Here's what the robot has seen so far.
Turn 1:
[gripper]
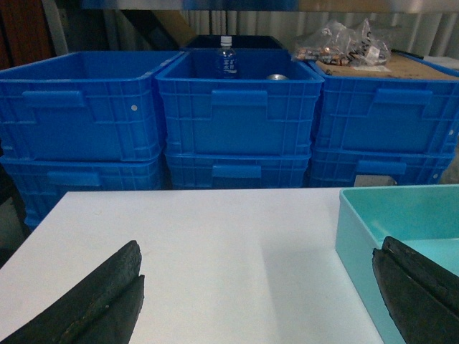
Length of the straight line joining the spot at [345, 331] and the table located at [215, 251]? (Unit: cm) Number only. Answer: 20.6
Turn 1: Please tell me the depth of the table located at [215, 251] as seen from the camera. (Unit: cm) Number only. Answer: 44.8
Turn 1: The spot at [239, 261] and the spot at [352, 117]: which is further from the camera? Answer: spot at [352, 117]
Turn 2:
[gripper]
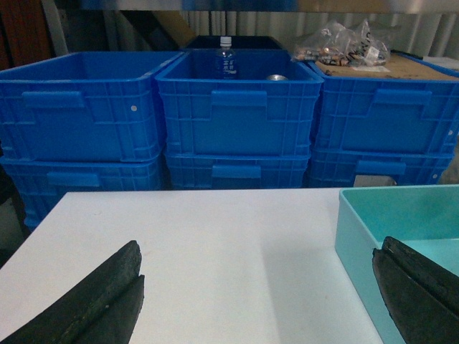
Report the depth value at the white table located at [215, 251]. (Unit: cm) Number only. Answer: 44.8
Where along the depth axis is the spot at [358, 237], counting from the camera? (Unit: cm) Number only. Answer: 35.5
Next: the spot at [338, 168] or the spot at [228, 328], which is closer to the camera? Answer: spot at [228, 328]
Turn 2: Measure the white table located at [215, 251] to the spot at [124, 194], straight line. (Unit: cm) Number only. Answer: 24.2
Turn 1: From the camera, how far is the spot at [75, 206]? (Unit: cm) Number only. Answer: 54.1
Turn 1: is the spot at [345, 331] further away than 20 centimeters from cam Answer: yes
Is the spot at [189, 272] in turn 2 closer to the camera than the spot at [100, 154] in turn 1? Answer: yes
